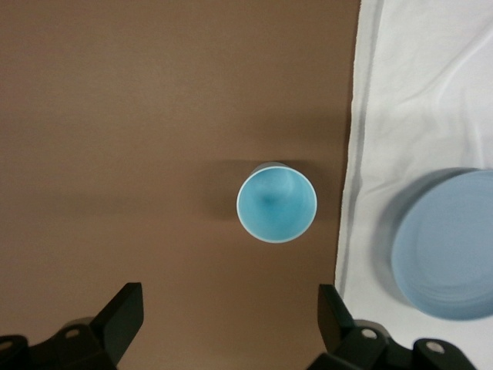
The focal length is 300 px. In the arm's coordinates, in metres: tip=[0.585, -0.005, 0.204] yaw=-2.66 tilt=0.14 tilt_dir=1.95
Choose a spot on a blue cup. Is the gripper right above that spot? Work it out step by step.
Blue cup: pixel (276, 200)
Spot straight below the gripper: (239, 224)
Error right in the picture ≈ 0.040 m
Error up in the picture ≈ 0.003 m
Picture right, in the arm's axes = (cos(yaw), sin(yaw)) = (cos(-2.66), sin(-2.66)) = (-0.886, -0.463)
Picture up, in the arm's axes = (-sin(yaw), cos(yaw)) = (0.463, -0.886)
Move = error right × picture right + error up × picture up = 0.040 × (-0.886, -0.463) + 0.003 × (0.463, -0.886) = (-0.034, -0.021) m
New position = tip + move = (0.585, -0.005) + (-0.034, -0.021) = (0.551, -0.026) m
Length of the move = √((-0.034)² + (-0.021)²) = 0.040 m
Lined up (within 0.02 m)? 0.040 ≥ 0.02, so no
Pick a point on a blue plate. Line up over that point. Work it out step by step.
Blue plate: pixel (442, 250)
Spot straight below the gripper: (239, 224)
Error right in the picture ≈ 0.251 m
Error up in the picture ≈ -0.068 m
Picture right, in the arm's axes = (cos(yaw), sin(yaw)) = (cos(-2.66), sin(-2.66)) = (-0.886, -0.463)
Picture up, in the arm's axes = (-sin(yaw), cos(yaw)) = (0.463, -0.886)
Move = error right × picture right + error up × picture up = 0.251 × (-0.886, -0.463) + (-0.068) × (0.463, -0.886) = (-0.254, -0.056) m
New position = tip + move = (0.585, -0.005) + (-0.254, -0.056) = (0.331, -0.061) m
Length of the move = √((-0.254)² + (-0.056)²) = 0.260 m
Lined up before the move (within 0.02 m)? 0.260 ≥ 0.02, so no
